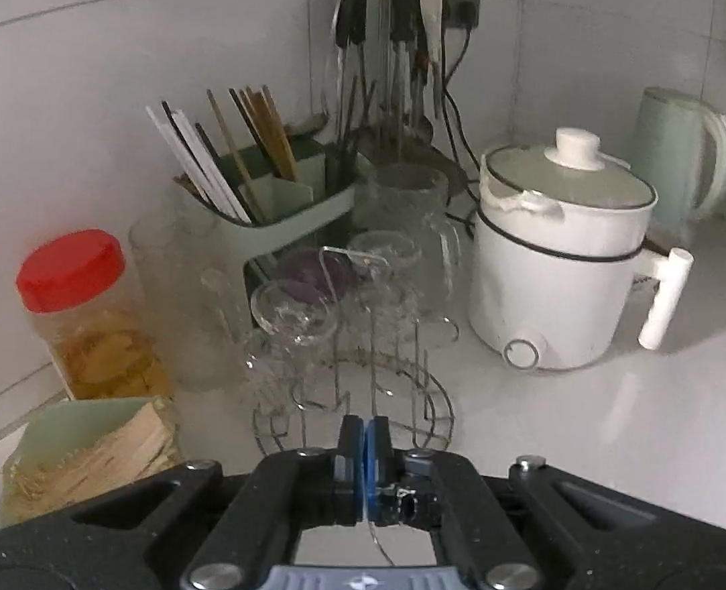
From the viewpoint of this photo, the point at (497, 172) is 42.9 cm away.
The estimated distance from the point at (3, 149) to the point at (212, 408) is 29.3 cm.
From the viewpoint of this photo, the point at (453, 243) is 46.2 cm away.
Along the camera's viewing axis, the point at (3, 149) is 31.4 cm out.
Seen from the camera, the point at (531, 491) lies at a depth of 8.2 cm.
The distance of the point at (114, 135) from the point at (531, 491) is about 43.8 cm.
The z-distance from the camera to the point at (212, 408) is 43.6 cm.
